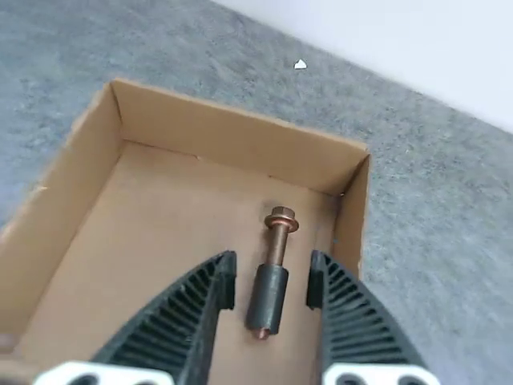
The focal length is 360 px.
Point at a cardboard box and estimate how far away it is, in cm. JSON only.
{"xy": [164, 180], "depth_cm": 23.5}
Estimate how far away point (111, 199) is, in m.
0.223
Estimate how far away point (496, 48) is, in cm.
25.8
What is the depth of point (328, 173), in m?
0.226
